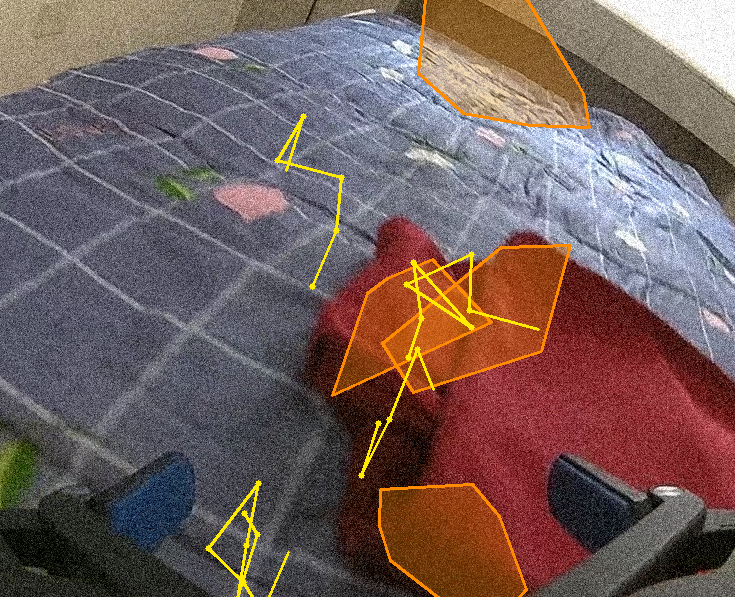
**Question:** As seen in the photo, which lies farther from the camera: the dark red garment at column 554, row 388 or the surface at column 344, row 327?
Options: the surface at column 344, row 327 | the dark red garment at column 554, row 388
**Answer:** the dark red garment at column 554, row 388

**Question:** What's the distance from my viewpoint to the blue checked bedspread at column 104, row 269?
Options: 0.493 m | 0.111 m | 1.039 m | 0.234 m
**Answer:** 0.234 m

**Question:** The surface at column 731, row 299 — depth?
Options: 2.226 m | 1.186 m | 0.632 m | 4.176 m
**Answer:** 0.632 m

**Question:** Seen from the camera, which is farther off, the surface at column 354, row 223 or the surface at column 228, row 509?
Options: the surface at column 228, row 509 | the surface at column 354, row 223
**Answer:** the surface at column 354, row 223

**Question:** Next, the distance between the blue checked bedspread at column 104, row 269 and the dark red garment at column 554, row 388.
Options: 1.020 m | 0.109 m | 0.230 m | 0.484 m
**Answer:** 0.230 m

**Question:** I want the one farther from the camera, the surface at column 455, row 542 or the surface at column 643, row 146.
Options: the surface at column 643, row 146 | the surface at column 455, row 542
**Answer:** the surface at column 643, row 146

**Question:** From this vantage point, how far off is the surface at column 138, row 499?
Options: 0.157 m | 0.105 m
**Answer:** 0.105 m

